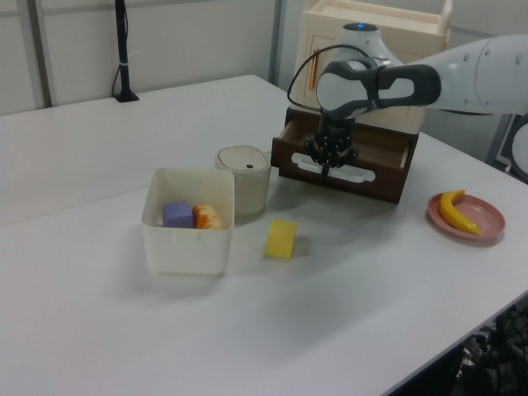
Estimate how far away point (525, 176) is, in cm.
62.5
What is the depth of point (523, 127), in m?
0.609
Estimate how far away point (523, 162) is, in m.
0.611
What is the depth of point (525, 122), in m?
0.608
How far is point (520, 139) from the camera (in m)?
0.608
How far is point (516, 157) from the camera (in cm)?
62.4
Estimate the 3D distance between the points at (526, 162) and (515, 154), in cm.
2.3
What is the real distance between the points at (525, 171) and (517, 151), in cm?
2.6
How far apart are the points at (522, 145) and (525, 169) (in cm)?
3.0
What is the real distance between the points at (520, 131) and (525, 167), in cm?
4.3
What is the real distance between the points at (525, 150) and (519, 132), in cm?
2.6
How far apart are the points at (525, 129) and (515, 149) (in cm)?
2.9
